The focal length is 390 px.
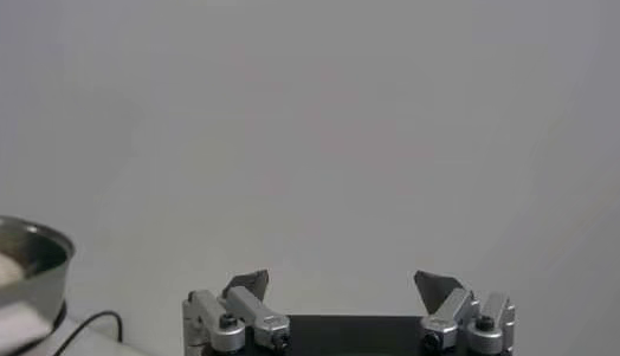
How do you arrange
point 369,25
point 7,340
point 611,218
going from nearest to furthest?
1. point 7,340
2. point 611,218
3. point 369,25

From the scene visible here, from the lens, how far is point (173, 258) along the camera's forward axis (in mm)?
635

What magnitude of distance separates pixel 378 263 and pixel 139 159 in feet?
1.421

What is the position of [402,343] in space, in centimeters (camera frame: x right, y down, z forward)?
(3.6, 6.3, 14.5)

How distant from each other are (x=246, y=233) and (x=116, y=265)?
267 millimetres

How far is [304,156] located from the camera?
0.556 m

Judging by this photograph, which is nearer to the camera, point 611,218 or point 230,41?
point 611,218

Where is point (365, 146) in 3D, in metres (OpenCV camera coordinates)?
(0.075, -0.043, 0.525)

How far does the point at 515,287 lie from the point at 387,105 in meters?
0.280

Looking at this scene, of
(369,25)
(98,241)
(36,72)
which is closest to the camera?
(369,25)

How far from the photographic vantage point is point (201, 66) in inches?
24.47

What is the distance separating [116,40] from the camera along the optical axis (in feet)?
2.262

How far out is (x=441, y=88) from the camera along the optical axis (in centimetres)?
49.0

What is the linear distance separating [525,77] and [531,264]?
8.87 inches

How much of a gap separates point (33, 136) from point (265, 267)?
550mm

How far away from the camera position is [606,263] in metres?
0.427

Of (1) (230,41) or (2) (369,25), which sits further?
(1) (230,41)

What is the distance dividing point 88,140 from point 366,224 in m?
0.527

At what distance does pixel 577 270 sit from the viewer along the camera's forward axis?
0.437m

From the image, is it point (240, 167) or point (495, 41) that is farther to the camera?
point (240, 167)

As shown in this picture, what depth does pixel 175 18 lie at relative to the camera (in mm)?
644

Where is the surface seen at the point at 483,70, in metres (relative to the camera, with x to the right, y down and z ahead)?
(0.215, -0.133, 0.472)

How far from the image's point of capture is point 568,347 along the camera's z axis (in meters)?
0.440
